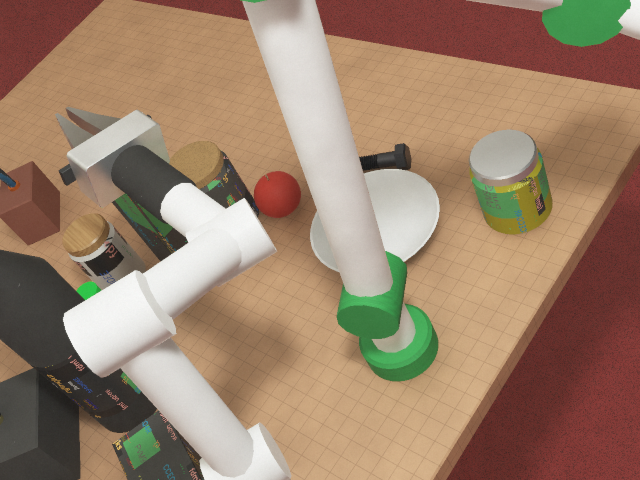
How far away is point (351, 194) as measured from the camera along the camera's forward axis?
0.695 m

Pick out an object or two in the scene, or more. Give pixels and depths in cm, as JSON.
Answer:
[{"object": "jar", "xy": [510, 181], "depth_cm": 89.4}]

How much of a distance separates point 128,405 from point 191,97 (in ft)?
1.936

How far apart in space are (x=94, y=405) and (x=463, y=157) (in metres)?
0.539

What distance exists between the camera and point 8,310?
0.815 meters

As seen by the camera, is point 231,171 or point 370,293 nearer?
point 370,293

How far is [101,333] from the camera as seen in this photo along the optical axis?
0.548 metres

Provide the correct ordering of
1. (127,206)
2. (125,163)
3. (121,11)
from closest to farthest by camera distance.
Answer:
(125,163) < (127,206) < (121,11)

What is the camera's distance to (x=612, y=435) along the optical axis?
147.8cm

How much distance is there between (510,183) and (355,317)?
0.756ft

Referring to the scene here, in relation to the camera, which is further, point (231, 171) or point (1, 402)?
point (231, 171)

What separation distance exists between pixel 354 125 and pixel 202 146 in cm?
23.1

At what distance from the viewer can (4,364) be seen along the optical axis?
1.134m

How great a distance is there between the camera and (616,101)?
1.034 m

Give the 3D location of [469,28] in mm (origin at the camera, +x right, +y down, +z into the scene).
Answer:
(414, -585, 2320)

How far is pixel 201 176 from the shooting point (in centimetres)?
103.4

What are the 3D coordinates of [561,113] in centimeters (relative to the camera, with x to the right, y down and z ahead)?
(30.4, -15.9, 105.4)

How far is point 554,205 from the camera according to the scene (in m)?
0.968
